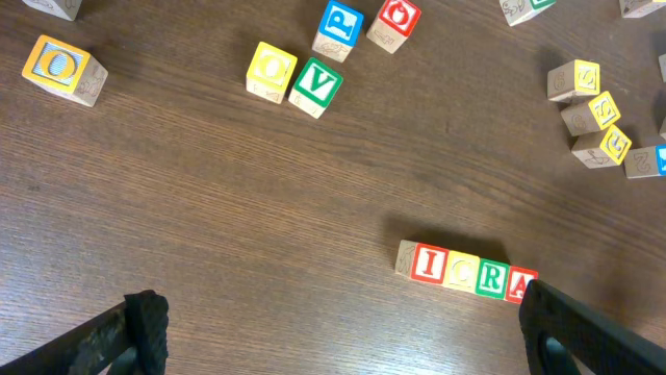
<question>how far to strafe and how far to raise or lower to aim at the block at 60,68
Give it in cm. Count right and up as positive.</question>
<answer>-17.5, 4.7</answer>
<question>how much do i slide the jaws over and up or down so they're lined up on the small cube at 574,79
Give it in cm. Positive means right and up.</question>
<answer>23.2, 2.4</answer>
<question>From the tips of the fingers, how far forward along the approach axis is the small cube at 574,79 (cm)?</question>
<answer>26.4</answer>
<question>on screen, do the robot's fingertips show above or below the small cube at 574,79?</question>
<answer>below</answer>
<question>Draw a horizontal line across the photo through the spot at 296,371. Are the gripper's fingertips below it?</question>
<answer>no</answer>
